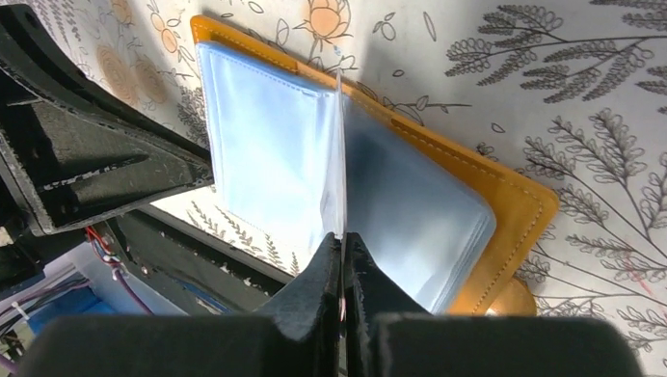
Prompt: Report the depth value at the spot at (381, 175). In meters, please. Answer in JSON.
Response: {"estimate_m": 0.142}

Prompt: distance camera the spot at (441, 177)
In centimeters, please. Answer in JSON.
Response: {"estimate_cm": 12.9}

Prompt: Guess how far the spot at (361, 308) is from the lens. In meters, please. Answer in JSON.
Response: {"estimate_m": 0.082}

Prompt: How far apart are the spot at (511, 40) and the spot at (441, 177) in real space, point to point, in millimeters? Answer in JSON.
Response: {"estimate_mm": 43}

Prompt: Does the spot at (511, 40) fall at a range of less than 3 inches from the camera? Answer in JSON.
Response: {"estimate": false}

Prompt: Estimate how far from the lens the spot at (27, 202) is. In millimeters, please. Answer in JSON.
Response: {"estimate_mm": 196}

